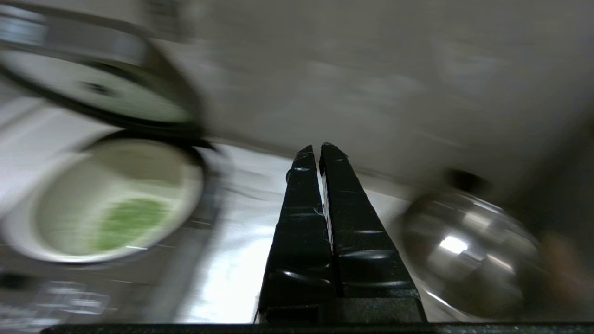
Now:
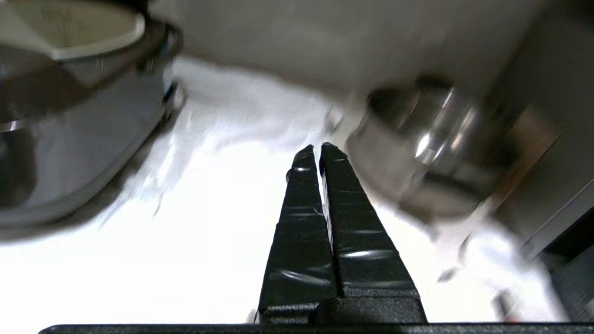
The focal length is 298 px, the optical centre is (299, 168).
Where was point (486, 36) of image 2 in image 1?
[524, 137]
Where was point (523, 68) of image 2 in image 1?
[561, 180]
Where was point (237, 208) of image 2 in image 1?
out of view
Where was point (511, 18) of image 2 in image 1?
[552, 124]
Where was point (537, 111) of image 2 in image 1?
[571, 240]
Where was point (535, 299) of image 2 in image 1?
out of view
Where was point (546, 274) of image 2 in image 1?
out of view
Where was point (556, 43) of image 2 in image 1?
out of view
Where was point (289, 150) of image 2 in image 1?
hidden
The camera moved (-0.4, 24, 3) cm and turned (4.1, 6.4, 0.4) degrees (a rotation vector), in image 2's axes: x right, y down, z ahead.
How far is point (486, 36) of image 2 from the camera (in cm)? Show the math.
Same point in image 1: (524, 137)
Lens distortion: small
Without the rotation = (524, 137) rotated by (-4.1, -6.4, -0.4) degrees = (475, 159)
Parallax in y = 159 - 36 = 123 px
Pixels from centre = 159 - 168 = -9 px
Depth = (focal length × move down - pixels from centre × move ahead) / parallax = (298 × 24 - (-9) × 3) / 123 = (7152 - (-27)) / 123 = 7179 / 123 = 58.4 cm
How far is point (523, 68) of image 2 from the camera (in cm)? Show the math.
Same point in image 1: (561, 180)
Lens distortion: small
Without the rotation = (561, 180) rotated by (-4.1, -6.4, -0.4) degrees = (508, 198)
Parallax in y = 198 - 68 = 130 px
Pixels from centre = 198 - 168 = 30 px
Depth = (focal length × move down - pixels from centre × move ahead) / parallax = (298 × 24 - 30 × 3) / 130 = (7152 - 90) / 130 = 7062 / 130 = 54.3 cm
